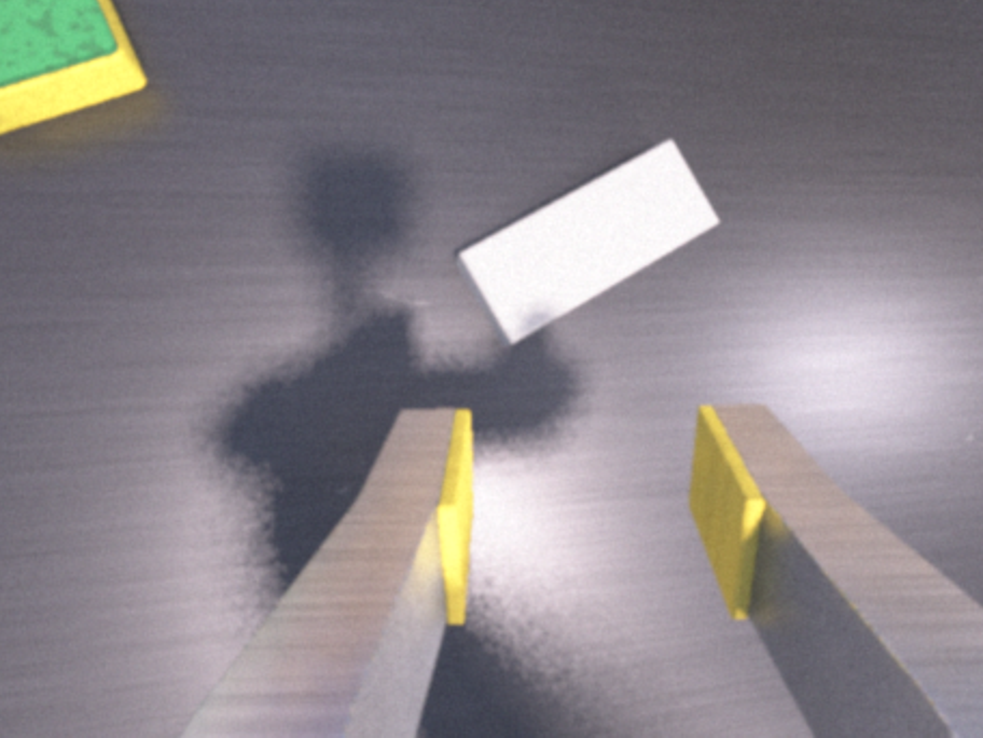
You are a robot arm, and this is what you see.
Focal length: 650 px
- Own-frame vertical gripper shift toward the sponge at column 39, row 22: Up.
- the block at column 585, row 242 side relative to gripper (left/right): Right.
- the sponge at column 39, row 22 horizontal side vs hand: Left.
- TCP to the sponge at column 39, row 22 along tool axis: 13.1 cm.
- in-plane offset from the tool axis to pixel column 294, row 234: Left 9.6 cm; up 0.4 cm.
